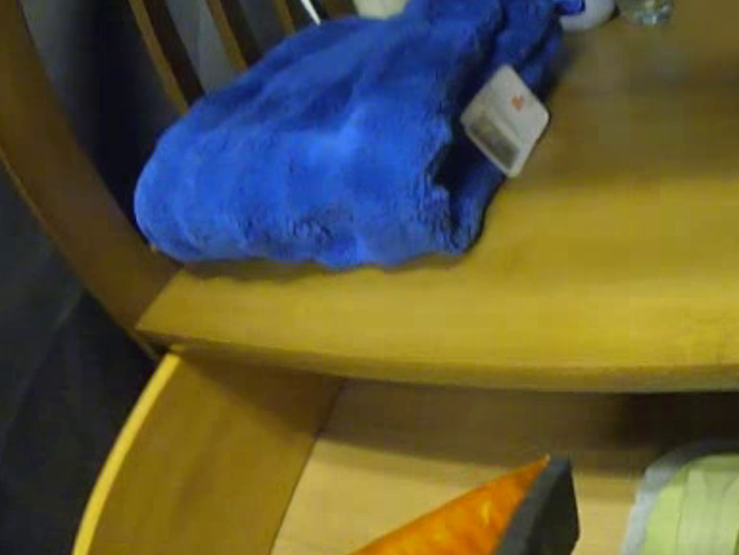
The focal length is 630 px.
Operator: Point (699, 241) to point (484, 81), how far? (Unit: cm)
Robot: 13
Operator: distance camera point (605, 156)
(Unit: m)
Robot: 0.26
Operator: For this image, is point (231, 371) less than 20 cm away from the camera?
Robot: No.
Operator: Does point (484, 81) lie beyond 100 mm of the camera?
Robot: Yes.
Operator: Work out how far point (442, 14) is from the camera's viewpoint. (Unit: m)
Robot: 0.29
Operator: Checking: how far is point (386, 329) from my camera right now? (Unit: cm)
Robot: 23
